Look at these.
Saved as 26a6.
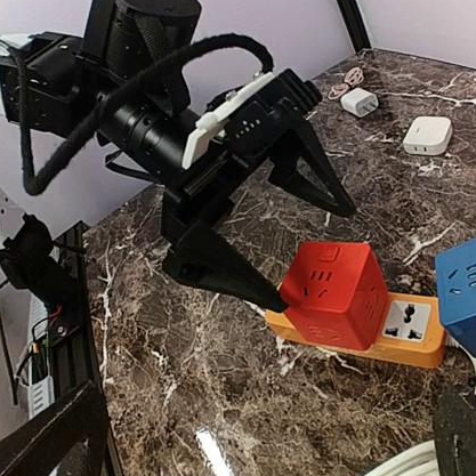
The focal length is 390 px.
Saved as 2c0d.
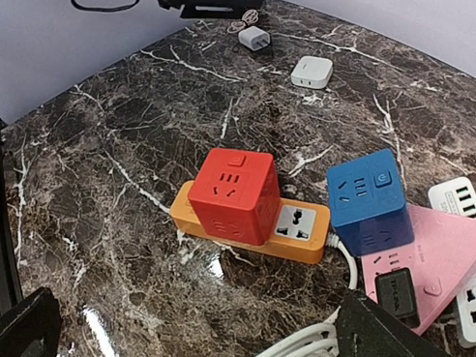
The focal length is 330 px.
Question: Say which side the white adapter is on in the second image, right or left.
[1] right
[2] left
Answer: [1] right

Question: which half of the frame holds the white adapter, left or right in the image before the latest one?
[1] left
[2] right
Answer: [2] right

